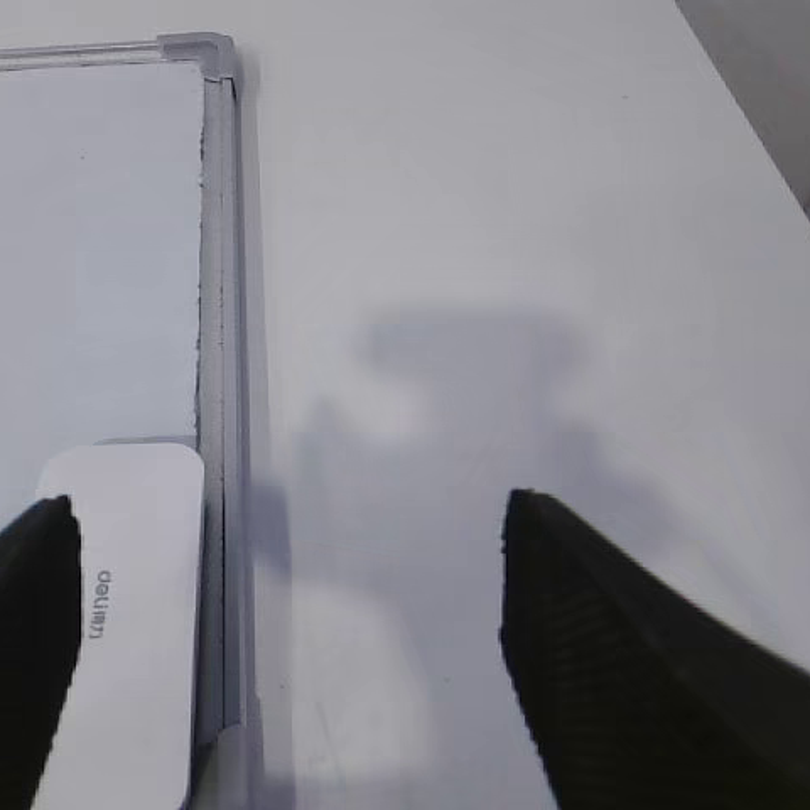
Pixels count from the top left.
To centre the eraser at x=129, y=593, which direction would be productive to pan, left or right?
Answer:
left
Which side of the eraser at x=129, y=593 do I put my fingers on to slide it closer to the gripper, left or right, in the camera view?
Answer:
left
